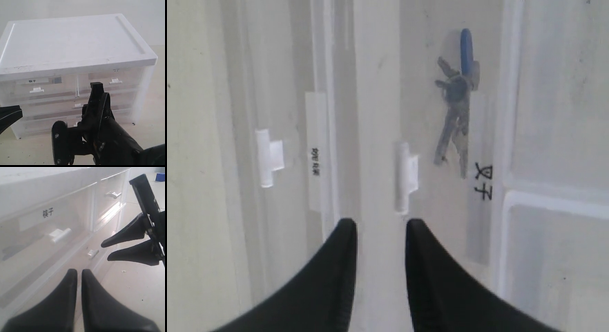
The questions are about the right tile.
Between the surface at (555,218) and the surface at (358,190), the greater distance from the camera belongs to the surface at (358,190).
Between the surface at (342,109) and the blue fob near (465,52), the one closer to the camera is the blue fob near (465,52).
Between the surface at (289,265) and the surface at (489,225), the object deeper in the scene is the surface at (289,265).
The range from the camera to the surface at (263,198) is 202 mm.
From the viewpoint of this photo, the surface at (212,116) is 177 mm away.
The surface at (342,109) lies at a distance from the blue fob near (465,52) of about 67 mm.
The surface at (263,198) and the surface at (555,218) sit about 155 mm from each other.
